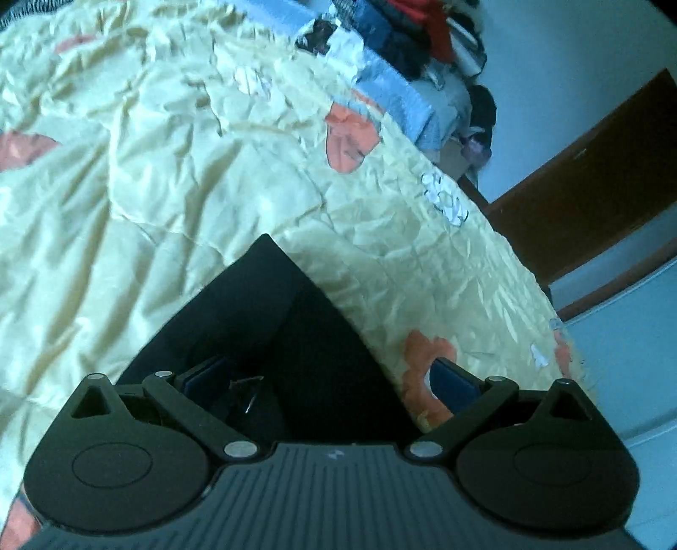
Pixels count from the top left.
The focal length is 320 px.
Comparing the brown wooden door @ <593, 169> with the pale yellow quilt @ <148, 169>, the nearer to the camera is the pale yellow quilt.
The actual distance between pixel <540, 313> and the pale yellow quilt @ <148, 169> is close to 62cm.
Pixel <140, 206> lies at roughly 18cm from the camera.
In camera coordinates, pixel <513, 261> has a depth of 52cm.
From the camera's viewpoint, the farther of pixel <488, 71> and pixel <581, 290> is pixel <581, 290>.
Given pixel <477, 115> and pixel <540, 313>, the farther one from the lens is pixel <477, 115>.
The image puts pixel <116, 370> at a depth of 14cm.
The vector from pixel <116, 370> to the brown wooden door @ <593, 169> has a length of 256cm.
